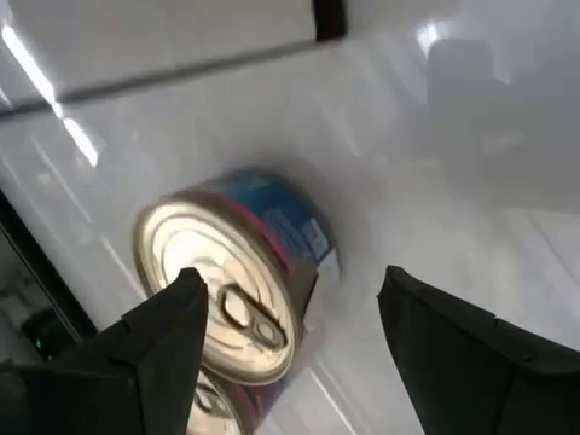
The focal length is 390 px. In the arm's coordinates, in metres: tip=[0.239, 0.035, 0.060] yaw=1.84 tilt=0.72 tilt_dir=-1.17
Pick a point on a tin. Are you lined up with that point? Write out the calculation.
Tin: at (237, 228)
Where the gripper would land if it went straight down: (382, 222)
Error right in the picture ≈ -0.031 m
Error up in the picture ≈ 0.004 m
Picture right, in the arm's axes = (cos(yaw), sin(yaw)) = (cos(1.84), sin(1.84)) = (-0.266, 0.964)
Picture up, in the arm's axes = (-sin(yaw), cos(yaw)) = (-0.964, -0.266)
Move = error right * picture right + error up * picture up = -0.031 * (-0.266, 0.964) + 0.004 * (-0.964, -0.266) = (0.004, -0.031) m
Target = tip + move = (0.239, 0.035) + (0.004, -0.031) = (0.243, 0.004) m
Distance to move = sqrt(0.004^2 + (-0.031)^2) = 0.031 m
Lined up (within 0.02 m)? 0.031 >= 0.02, so no
